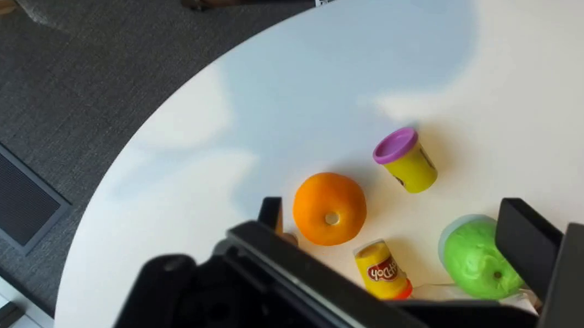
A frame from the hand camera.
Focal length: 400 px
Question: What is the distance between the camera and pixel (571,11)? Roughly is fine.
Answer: 38 centimetres

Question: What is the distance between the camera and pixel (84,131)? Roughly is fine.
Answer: 132 centimetres

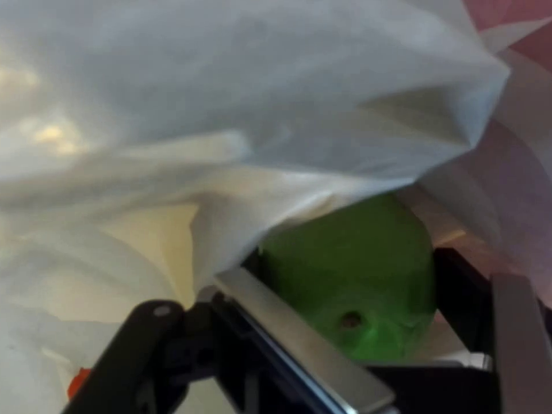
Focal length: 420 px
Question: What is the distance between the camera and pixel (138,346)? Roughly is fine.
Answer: 9 centimetres

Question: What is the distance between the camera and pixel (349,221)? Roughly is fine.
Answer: 15 centimetres

